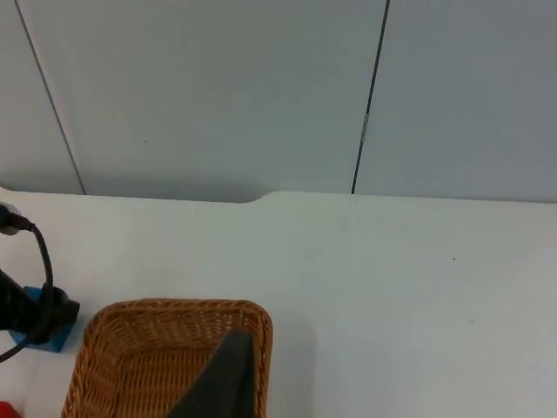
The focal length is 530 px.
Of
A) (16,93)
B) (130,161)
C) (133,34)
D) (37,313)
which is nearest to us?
(37,313)

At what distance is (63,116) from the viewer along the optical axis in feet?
2.23

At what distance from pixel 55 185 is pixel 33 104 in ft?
0.49

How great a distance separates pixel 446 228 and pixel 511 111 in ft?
0.56

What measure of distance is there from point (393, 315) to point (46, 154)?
1.667 feet

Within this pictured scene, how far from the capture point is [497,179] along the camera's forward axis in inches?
28.75

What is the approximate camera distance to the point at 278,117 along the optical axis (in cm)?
66.3

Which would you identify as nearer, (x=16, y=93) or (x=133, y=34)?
(x=133, y=34)

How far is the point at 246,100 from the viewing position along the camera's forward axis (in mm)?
644

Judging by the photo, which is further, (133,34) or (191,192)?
(191,192)

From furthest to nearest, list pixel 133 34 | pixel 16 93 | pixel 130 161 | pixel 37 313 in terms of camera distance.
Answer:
pixel 130 161
pixel 16 93
pixel 133 34
pixel 37 313

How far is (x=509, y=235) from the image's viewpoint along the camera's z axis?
2.350ft

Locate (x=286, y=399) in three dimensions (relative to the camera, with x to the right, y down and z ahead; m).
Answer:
(0.010, 0.184, 0.560)

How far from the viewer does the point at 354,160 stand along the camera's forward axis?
0.71 metres

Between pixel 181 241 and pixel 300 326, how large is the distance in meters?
0.20

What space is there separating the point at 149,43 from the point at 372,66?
0.25 m

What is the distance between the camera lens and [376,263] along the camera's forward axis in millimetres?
681

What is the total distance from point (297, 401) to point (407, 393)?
0.386 ft

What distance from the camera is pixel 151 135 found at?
27.43 inches

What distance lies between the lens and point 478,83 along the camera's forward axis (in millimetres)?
608

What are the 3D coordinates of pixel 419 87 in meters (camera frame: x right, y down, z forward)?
(0.165, -0.158, 0.617)

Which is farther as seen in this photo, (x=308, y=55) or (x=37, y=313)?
(x=308, y=55)

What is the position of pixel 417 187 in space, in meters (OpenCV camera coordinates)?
(0.197, -0.052, 0.750)
